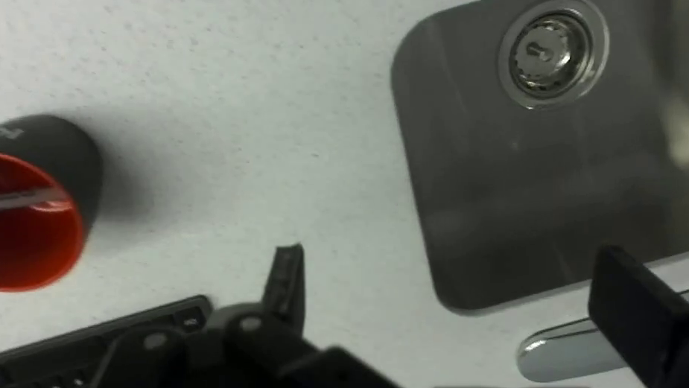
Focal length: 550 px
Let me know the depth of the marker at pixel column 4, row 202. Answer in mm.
320 millimetres

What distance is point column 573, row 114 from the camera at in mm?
488 millimetres

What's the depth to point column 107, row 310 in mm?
438 millimetres

